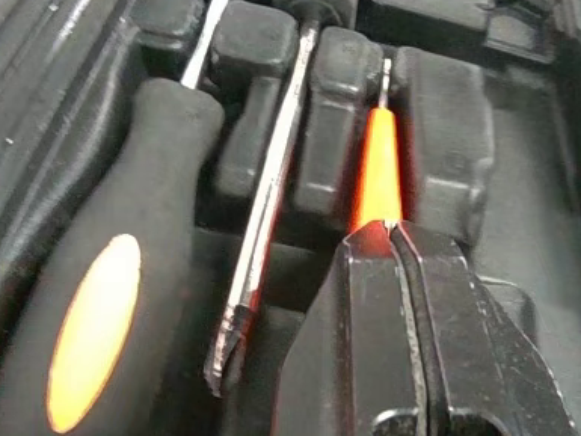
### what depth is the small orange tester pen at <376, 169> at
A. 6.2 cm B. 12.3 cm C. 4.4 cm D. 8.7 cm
B

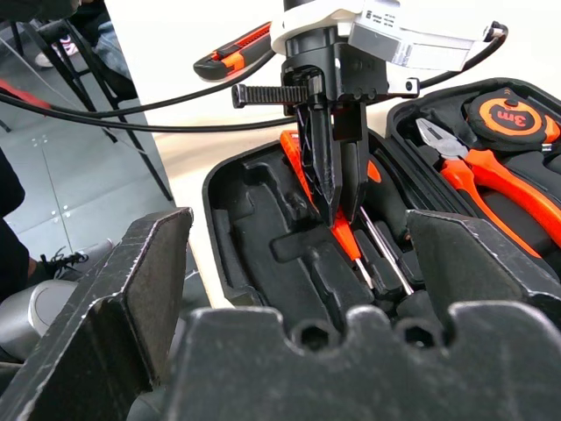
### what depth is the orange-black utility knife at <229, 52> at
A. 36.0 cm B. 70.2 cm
A

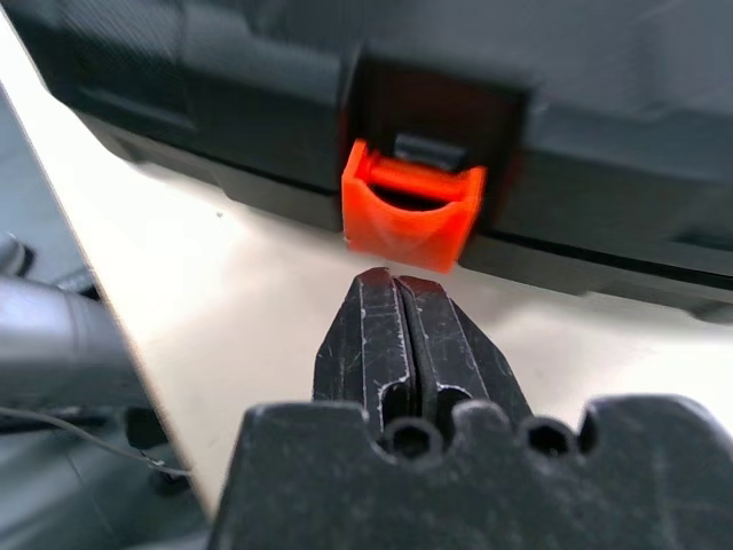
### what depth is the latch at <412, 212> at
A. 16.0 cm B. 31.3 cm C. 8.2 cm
C

